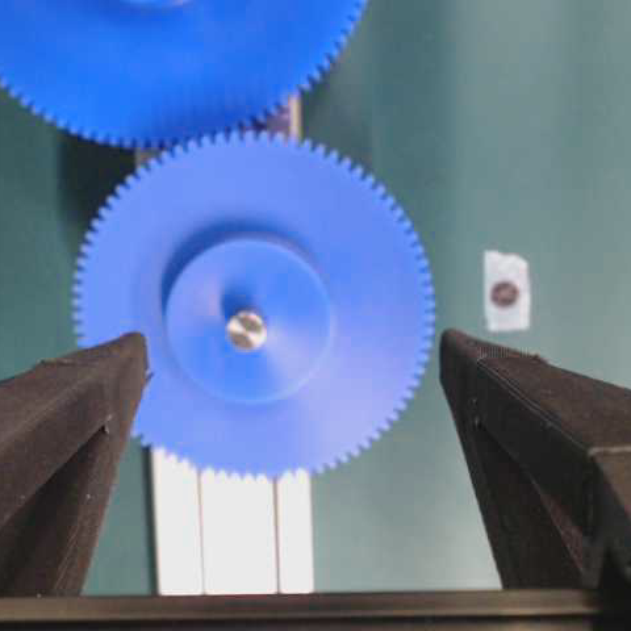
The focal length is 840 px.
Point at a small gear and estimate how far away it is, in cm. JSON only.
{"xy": [267, 268], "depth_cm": 27.5}
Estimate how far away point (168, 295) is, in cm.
28.6
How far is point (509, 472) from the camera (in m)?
0.136
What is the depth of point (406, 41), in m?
0.331
